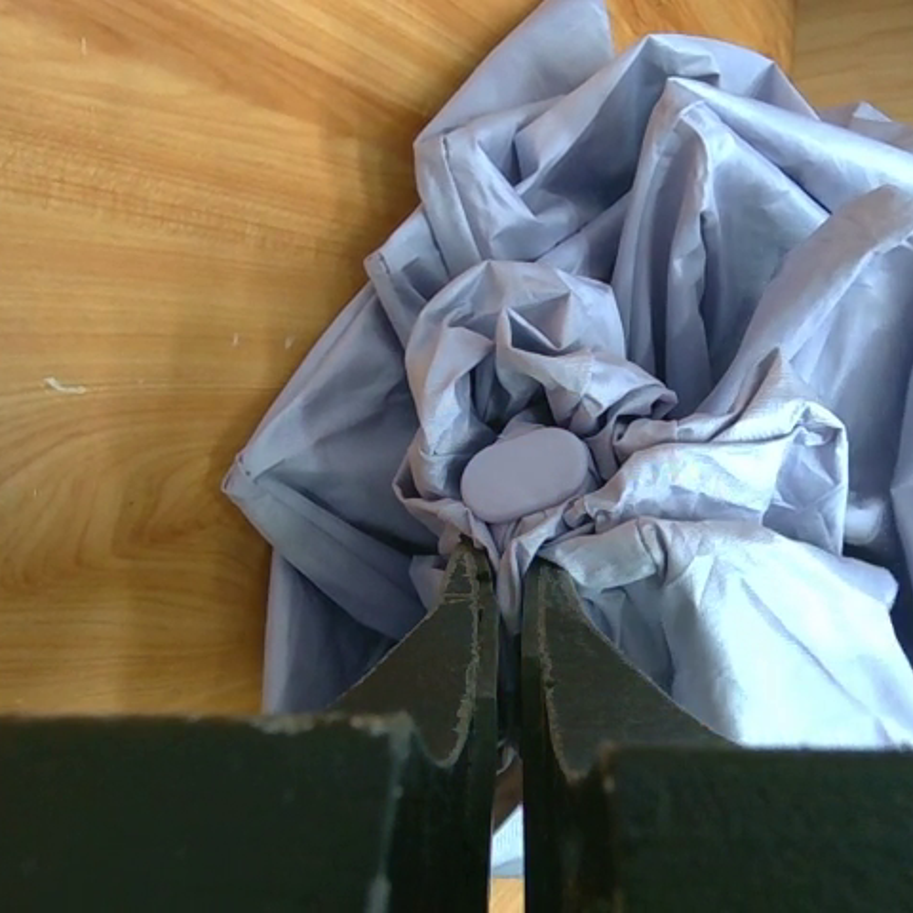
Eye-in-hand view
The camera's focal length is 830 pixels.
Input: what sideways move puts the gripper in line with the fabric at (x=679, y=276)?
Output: 1.4 inches to the right.
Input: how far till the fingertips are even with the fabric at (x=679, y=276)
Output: 2.4 inches.
